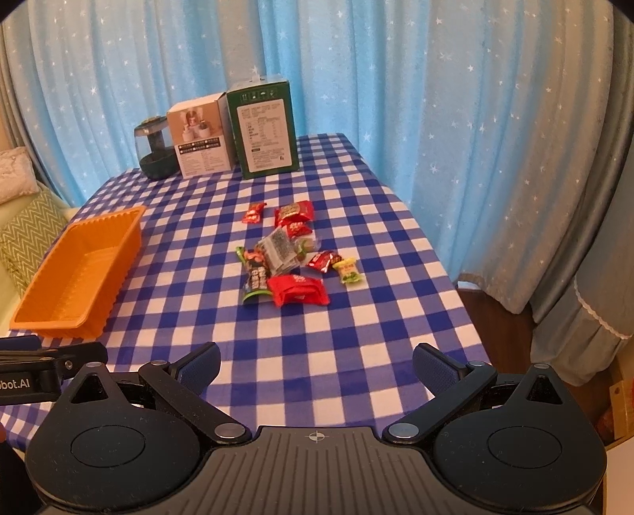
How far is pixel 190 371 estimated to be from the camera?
95 mm

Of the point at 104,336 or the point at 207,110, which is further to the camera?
the point at 207,110

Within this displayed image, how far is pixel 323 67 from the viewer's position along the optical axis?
676 mm

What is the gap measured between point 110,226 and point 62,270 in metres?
0.13

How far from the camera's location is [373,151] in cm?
89.8

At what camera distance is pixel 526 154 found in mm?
780

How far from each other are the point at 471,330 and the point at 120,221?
0.59m

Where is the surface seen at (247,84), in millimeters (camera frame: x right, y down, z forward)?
(-144, -395, 516)

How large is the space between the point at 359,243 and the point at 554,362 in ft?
3.71

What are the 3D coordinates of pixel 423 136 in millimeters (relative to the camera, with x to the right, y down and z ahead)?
(330, -423, 802)

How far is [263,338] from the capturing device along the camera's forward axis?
328mm

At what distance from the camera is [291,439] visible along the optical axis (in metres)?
0.05

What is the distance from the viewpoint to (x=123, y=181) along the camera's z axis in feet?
2.43

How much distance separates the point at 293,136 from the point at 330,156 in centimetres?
12.7

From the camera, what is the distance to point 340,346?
31.1cm

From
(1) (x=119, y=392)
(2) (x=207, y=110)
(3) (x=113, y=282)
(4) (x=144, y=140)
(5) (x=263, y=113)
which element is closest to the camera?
(1) (x=119, y=392)

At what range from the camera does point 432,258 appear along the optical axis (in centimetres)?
39.6

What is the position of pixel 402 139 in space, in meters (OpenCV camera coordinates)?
(0.266, -0.416, 0.824)

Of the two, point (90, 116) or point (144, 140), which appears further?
point (90, 116)

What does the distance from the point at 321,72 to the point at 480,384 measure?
855 mm

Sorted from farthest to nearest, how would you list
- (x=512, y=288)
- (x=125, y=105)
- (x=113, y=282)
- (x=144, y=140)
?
(x=512, y=288)
(x=125, y=105)
(x=144, y=140)
(x=113, y=282)

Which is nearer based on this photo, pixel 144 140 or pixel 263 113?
pixel 263 113

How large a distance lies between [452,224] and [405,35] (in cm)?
65.2
